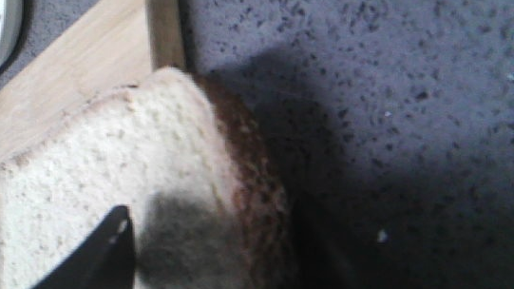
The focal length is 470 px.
TCP vertical move in camera frame for the bread at <170, 148>: Up
the bread at <170, 148> depth from viewpoint: 12 cm
the bread at <170, 148> horizontal side vs hand: Left
